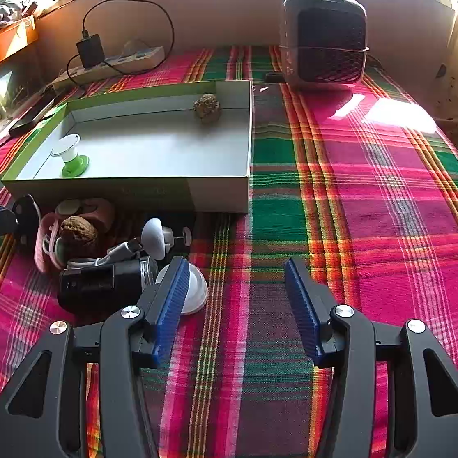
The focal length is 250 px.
### From the camera, how far is the walnut at (x=207, y=108)? Reply in plain English.
Around 23.1 centimeters.

### To pick up the walnut at (x=207, y=108), how wide is it across? Reply in plain English.
It measures about 2.6 centimeters.

